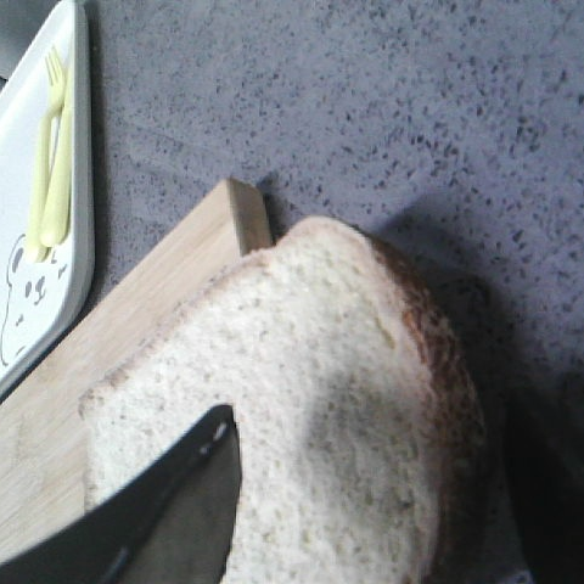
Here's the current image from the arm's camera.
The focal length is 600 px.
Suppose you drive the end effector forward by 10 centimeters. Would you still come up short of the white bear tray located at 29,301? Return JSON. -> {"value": true}
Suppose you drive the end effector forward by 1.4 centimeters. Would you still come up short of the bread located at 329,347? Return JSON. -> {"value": true}
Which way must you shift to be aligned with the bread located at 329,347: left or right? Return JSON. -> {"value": "left"}
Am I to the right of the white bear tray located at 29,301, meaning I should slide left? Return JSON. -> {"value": true}
